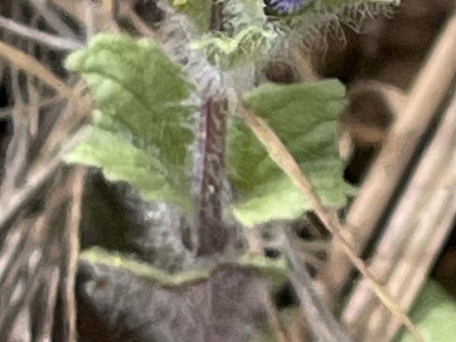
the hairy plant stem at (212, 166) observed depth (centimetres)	15
